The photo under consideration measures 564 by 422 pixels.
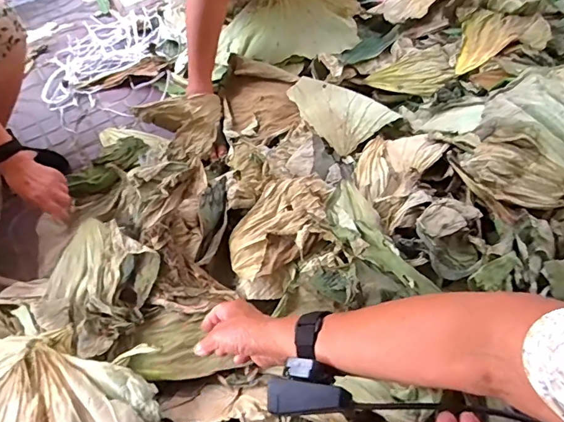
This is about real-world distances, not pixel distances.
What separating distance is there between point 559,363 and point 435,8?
3.841 feet

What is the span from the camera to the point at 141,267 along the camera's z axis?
709 mm

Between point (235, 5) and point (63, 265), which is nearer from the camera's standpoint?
point (63, 265)

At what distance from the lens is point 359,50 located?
3.581 feet

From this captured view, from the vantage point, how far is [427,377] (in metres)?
0.34

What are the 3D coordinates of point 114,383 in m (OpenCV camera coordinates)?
(-0.232, 0.240, 0.624)

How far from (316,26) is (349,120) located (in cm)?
34.6

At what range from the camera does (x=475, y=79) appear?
91.4 cm

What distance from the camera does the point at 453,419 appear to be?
35.8cm

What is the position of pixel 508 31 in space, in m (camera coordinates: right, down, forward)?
(0.514, -0.409, 0.971)

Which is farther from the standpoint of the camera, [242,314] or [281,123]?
[281,123]

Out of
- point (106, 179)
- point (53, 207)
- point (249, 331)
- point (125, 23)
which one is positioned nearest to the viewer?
point (249, 331)

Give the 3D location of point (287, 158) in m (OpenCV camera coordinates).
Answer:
(0.012, -0.099, 0.818)

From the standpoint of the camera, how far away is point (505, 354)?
288mm

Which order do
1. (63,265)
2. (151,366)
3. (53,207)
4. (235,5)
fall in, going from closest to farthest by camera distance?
1. (151,366)
2. (63,265)
3. (53,207)
4. (235,5)

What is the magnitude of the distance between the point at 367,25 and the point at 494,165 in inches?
25.28

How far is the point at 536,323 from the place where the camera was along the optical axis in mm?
275

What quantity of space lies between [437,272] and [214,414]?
0.37 m

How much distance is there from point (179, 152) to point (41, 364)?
0.49 metres

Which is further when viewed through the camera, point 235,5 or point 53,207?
point 235,5

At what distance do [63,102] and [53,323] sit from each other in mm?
689

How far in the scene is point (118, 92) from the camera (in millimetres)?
1153

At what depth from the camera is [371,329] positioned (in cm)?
36.3
